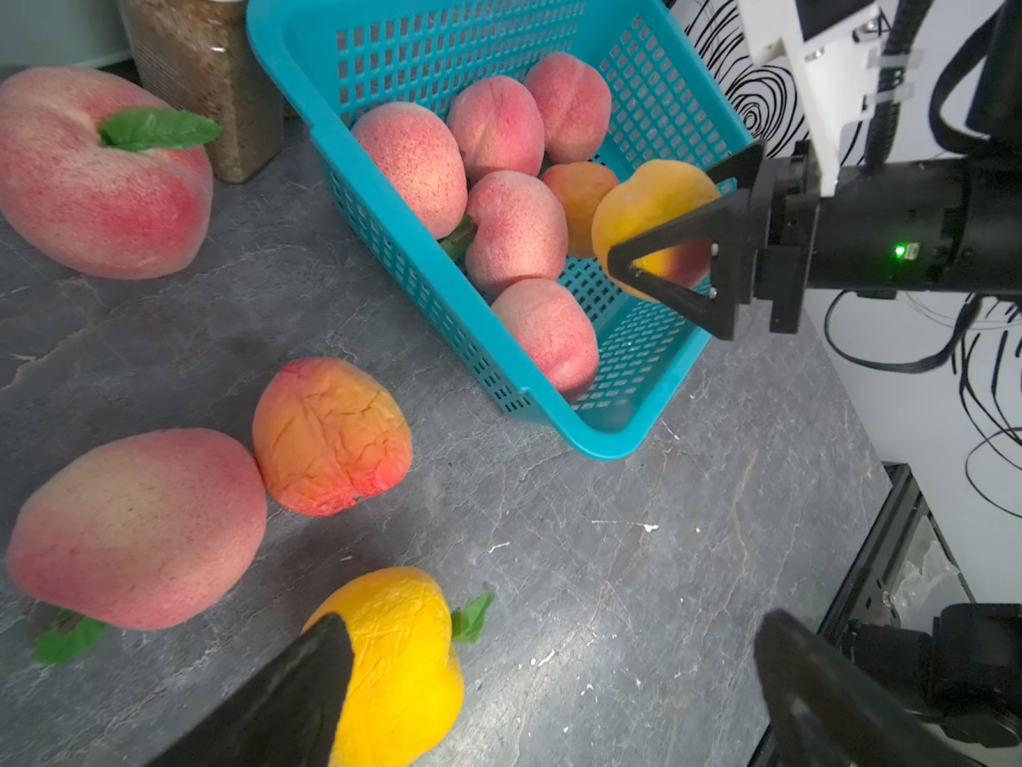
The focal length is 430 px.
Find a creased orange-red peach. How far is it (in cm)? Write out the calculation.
Pixel: (332, 435)
Endpoints: (295, 361), (357, 502)
Apparent size = √((357 - 295)² + (502 - 361)²) = 154 px
True size ≈ 6.9 cm
Depth = focal length × true size / apparent size = 430 × 6.9 / 154 = 19.3 cm
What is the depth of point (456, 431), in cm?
28.9
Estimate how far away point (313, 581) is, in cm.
22.7
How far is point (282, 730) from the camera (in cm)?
7.2
